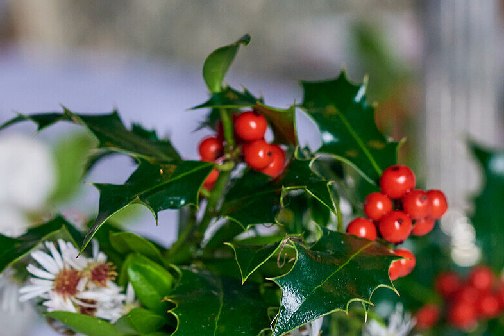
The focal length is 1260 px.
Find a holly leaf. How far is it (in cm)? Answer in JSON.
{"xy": [108, 134], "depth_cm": 32.9}
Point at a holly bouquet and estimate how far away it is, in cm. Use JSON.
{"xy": [242, 251], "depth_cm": 30.8}
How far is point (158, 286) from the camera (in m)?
0.321
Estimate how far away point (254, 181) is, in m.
0.331
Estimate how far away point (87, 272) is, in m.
0.326
